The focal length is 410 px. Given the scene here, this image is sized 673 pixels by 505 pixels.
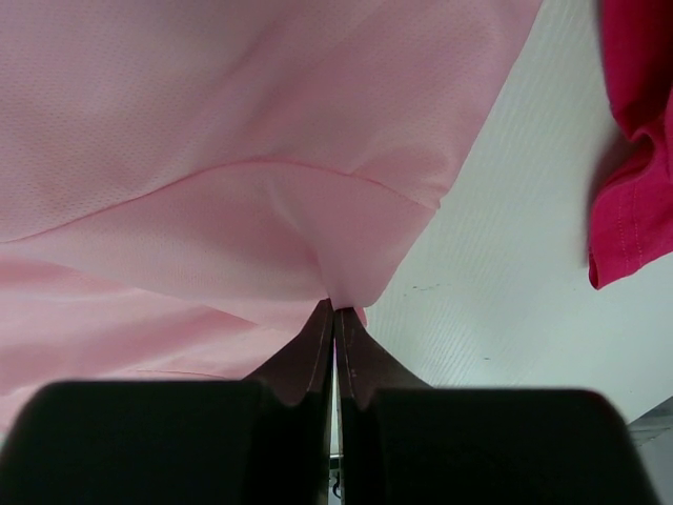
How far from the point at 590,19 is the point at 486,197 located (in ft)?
0.232

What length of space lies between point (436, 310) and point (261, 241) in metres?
0.119

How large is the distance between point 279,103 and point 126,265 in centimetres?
9.0

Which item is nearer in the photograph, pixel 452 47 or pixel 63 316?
pixel 452 47

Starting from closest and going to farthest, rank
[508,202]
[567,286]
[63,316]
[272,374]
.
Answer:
[272,374] → [508,202] → [63,316] → [567,286]

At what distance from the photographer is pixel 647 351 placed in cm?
30.9

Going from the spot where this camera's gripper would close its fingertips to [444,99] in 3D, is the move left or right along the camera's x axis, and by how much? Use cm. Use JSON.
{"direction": "right", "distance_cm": 3.7}

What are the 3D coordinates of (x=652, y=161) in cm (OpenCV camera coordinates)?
(10.8, -3.3, 13.9)

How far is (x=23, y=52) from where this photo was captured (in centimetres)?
11.5

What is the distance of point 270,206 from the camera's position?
0.162m

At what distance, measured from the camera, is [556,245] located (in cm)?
20.5

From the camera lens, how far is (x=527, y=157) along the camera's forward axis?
6.41 inches

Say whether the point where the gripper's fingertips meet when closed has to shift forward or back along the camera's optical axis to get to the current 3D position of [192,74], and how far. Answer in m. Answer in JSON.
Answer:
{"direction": "back", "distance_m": 0.022}

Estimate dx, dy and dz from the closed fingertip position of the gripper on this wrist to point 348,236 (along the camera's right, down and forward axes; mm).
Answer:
(6, -26, 9)

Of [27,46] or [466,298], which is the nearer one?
[27,46]

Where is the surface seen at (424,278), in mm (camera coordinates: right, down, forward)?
(45, 10, 214)

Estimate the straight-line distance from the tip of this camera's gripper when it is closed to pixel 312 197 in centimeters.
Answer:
4.2

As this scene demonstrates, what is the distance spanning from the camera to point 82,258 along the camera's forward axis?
6.38 inches

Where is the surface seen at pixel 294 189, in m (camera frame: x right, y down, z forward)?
(-0.016, -0.026, 0.156)

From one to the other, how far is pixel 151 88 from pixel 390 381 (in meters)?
0.115

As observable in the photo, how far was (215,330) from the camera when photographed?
221 millimetres

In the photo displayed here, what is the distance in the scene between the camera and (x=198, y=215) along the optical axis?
0.160 metres

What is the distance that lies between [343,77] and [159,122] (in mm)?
63

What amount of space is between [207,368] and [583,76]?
24.4 cm

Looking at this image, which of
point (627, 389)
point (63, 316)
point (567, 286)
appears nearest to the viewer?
point (63, 316)

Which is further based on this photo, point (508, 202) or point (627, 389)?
point (627, 389)

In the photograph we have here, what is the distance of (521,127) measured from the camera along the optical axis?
0.501 ft
